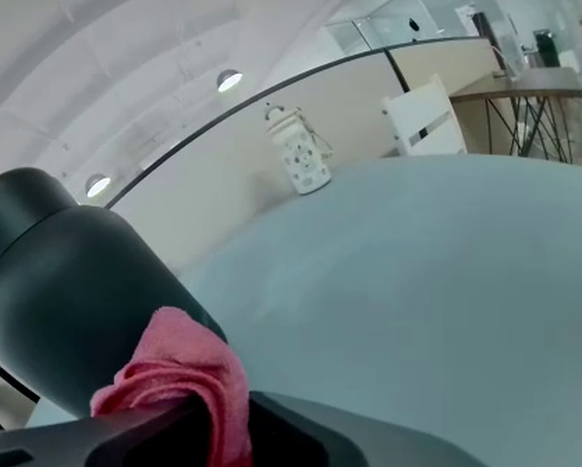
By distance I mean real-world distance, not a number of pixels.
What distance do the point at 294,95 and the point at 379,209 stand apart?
447 mm

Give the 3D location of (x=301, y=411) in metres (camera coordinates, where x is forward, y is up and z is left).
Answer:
(0.066, -0.069, -0.008)

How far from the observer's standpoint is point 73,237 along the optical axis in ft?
0.227

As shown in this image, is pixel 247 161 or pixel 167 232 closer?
pixel 167 232

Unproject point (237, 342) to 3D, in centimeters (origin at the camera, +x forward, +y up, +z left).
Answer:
(17.1, -9.9, 4.6)

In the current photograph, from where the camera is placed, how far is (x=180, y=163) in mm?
441

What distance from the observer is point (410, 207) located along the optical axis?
9.71 inches

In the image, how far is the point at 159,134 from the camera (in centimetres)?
451.9

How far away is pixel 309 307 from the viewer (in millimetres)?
177

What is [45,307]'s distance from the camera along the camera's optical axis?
0.181ft

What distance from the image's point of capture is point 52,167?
7.904ft

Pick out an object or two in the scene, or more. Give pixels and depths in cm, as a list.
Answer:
- cloth (194, 391): 6.5 cm
- kettle (60, 292): 5.6 cm

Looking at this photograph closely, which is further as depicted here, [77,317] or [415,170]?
[415,170]

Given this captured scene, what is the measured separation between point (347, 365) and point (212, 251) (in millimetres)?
419

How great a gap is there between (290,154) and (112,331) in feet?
1.385

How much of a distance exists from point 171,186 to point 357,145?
21.25 inches

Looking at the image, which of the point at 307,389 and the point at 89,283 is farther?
the point at 307,389

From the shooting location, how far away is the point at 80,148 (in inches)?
111.78
